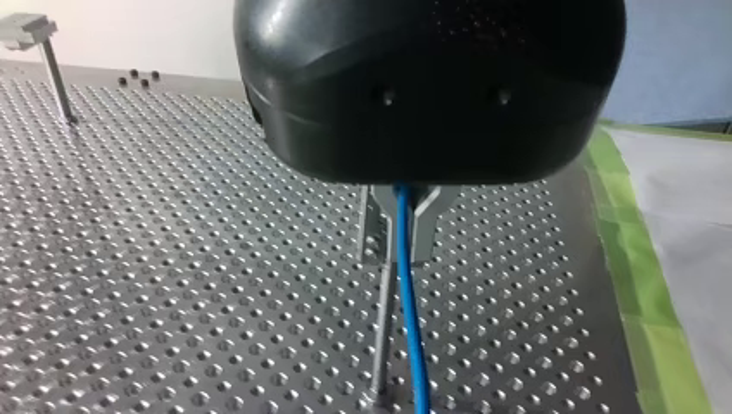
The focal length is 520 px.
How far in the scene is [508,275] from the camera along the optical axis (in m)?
0.399

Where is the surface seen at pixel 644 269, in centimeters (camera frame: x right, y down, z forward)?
(21.4, 3.7, 41.3)

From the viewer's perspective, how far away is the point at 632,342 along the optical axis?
0.350 meters

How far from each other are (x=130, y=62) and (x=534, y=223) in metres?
0.586

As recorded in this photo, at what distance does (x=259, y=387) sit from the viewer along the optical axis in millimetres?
308

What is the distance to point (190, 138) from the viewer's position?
0.557 meters

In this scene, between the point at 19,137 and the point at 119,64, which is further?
the point at 119,64

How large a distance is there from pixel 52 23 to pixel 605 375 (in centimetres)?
56.1

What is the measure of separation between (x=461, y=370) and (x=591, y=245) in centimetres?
18.3

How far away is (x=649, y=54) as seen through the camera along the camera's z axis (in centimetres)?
66.1

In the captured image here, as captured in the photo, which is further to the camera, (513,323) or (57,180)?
(57,180)

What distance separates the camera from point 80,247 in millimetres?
403

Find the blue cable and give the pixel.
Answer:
(411, 337)

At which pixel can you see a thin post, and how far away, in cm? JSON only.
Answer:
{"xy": [380, 345], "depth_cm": 28.0}

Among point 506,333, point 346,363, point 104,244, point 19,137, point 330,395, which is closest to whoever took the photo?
point 330,395

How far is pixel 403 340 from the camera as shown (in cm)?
34.1

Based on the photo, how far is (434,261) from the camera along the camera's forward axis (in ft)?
1.358

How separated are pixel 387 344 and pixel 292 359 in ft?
0.245

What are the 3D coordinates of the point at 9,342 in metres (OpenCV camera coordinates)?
(-0.225, 0.074, 0.325)
